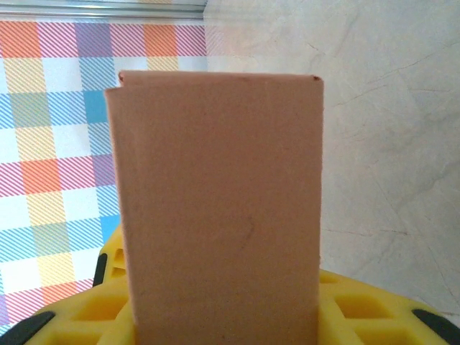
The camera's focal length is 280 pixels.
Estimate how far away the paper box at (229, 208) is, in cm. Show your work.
Real size: about 4.2 cm
Endpoints: (120, 208), (320, 208)
Size in the image = 320 - 120 = 200 px
Distance from the camera = focal length * real size / size in the image = 280 * 4.2 / 200 = 5.9 cm
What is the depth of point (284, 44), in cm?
35.0
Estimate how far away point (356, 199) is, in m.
0.254
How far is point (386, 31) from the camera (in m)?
0.203
